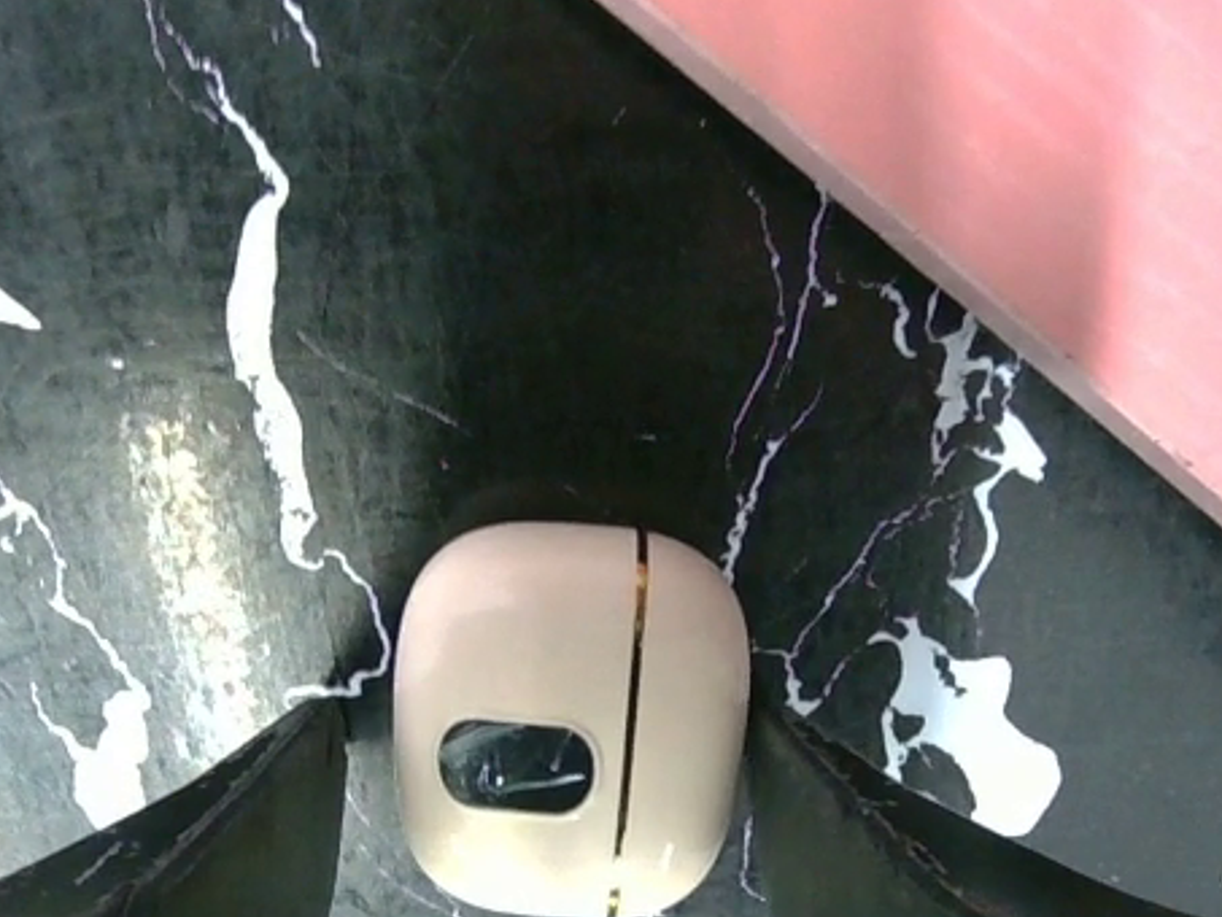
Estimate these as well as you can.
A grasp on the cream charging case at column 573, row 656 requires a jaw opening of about 4 cm.
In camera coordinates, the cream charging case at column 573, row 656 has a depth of 12 cm.
